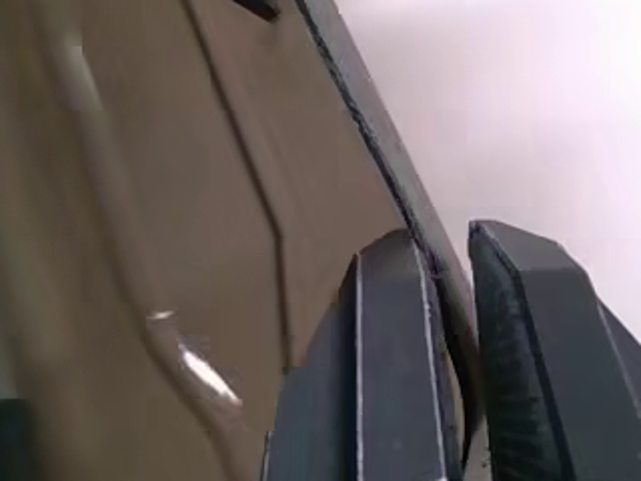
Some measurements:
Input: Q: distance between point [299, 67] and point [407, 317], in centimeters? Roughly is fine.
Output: Looks like 5 cm.
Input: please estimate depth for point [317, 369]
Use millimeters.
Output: Its depth is about 72 mm.
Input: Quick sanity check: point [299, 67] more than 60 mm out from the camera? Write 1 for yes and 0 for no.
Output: 1
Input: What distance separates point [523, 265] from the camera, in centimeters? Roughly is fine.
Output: Close to 8 cm.
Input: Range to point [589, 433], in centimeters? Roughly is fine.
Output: Maybe 6 cm.
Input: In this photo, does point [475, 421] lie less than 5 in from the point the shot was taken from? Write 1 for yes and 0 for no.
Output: 1
